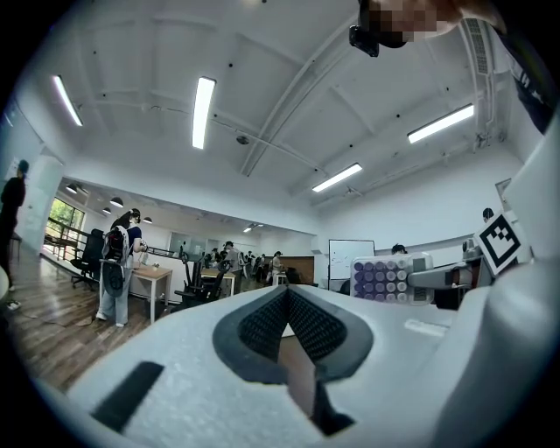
<question>Find the real distance, not the image one, between the spot at (178, 160) and the spot at (292, 190). Reply in plain English.</question>
<answer>I'd say 321 cm.</answer>
<question>Find the real distance, not the image one, between the spot at (194, 249) and the spot at (194, 229). Reply in plain English.</question>
<answer>I'd say 79 cm.</answer>
<question>Find the real distance, not the image one, between the spot at (257, 249) and the spot at (323, 212). Reply in plain English.</question>
<answer>I'd say 321 cm.</answer>
<question>Find the distance between the spot at (194, 249) and the camera. Reply in plain English.</question>
<answer>Roughly 454 cm.</answer>
<question>Between the spot at (370, 274) and the spot at (194, 229), which is further from where the shot was taken? Reply in plain English.</question>
<answer>the spot at (194, 229)</answer>
